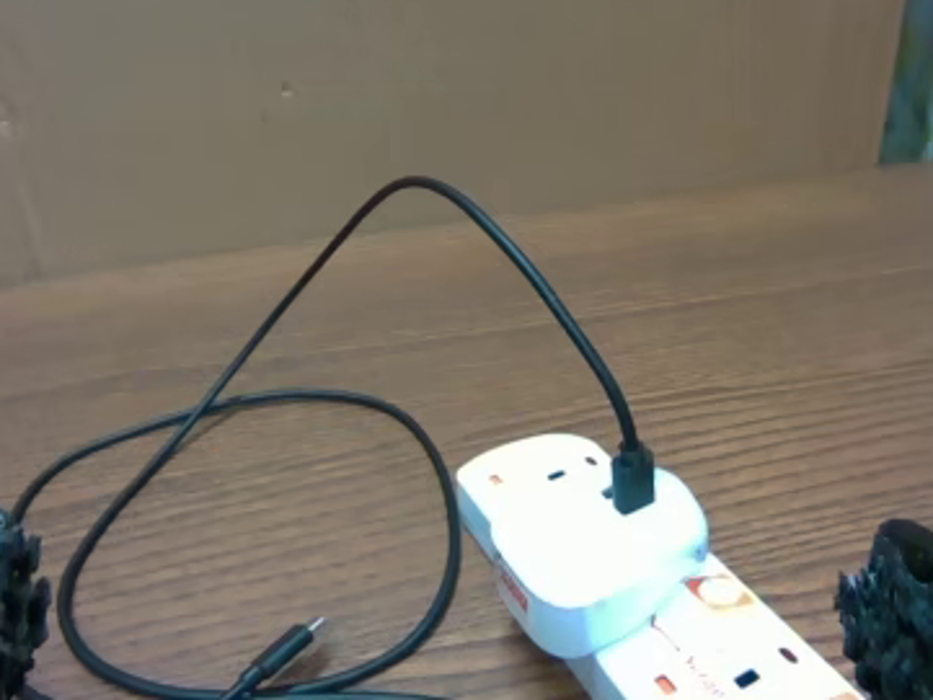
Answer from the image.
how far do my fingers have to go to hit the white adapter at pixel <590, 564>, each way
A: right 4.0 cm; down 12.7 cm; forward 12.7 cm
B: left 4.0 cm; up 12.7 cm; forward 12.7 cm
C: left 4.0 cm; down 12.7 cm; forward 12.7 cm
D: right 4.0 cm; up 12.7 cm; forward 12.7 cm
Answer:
A: right 4.0 cm; down 12.7 cm; forward 12.7 cm
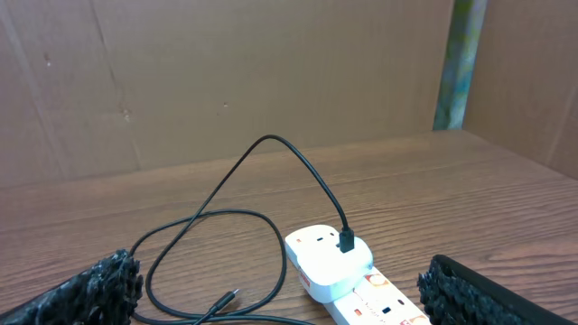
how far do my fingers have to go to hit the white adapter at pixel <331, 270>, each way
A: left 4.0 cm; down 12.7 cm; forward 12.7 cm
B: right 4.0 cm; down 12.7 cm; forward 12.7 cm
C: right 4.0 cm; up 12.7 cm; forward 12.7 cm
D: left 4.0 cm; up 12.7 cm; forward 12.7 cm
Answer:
B: right 4.0 cm; down 12.7 cm; forward 12.7 cm
